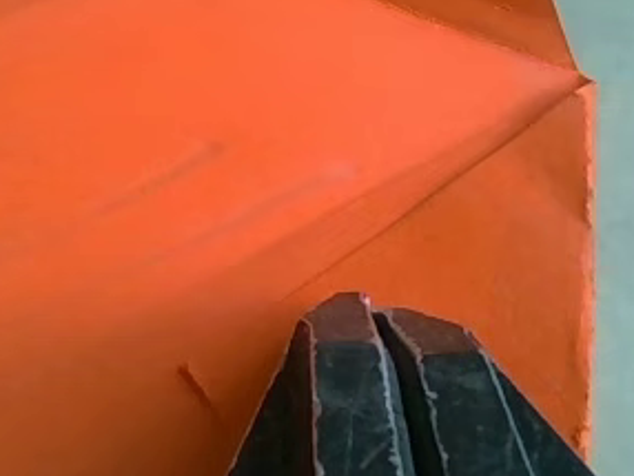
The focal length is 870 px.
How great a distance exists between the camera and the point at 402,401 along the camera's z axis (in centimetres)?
7.4

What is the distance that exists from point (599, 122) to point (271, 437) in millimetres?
83

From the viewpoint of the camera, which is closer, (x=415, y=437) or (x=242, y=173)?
(x=415, y=437)

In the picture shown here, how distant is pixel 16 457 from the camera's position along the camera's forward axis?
9.5cm

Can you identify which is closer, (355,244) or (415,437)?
(415,437)

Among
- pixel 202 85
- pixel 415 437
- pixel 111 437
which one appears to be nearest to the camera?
pixel 415 437

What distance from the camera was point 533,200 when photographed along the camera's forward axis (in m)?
0.117

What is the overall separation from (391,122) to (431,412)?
0.060 metres

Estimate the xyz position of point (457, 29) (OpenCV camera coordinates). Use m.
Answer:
(0.021, -0.031, 0.130)

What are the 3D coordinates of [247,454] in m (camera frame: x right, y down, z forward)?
(-0.006, 0.018, 0.072)

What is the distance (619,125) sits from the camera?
0.132m

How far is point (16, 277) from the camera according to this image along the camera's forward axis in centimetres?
10.8

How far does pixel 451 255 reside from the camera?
0.111 m

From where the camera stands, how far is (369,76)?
0.125 meters

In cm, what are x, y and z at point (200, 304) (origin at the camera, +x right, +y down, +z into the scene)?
(-1.4, 0.8, 10.6)

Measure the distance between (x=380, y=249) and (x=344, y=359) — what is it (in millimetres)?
37

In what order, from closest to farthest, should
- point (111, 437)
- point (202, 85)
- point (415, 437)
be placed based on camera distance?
point (415, 437)
point (111, 437)
point (202, 85)

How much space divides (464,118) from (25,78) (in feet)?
0.206

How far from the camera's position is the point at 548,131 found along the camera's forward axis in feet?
0.405

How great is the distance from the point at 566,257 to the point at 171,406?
5.3cm

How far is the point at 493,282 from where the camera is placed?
0.109 m

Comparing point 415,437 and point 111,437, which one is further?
point 111,437
